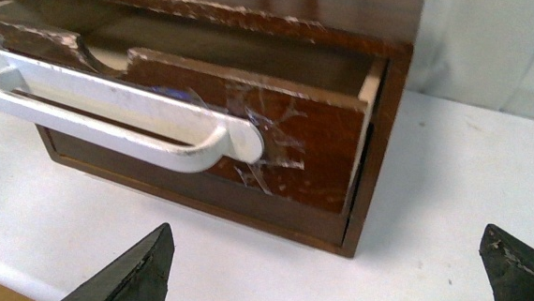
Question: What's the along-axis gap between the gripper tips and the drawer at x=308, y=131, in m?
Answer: 0.105 m

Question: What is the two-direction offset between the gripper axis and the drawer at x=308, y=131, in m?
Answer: right 0.002 m, then down 0.024 m

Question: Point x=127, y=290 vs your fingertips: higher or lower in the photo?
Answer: lower

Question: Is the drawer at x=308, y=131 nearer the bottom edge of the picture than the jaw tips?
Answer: no

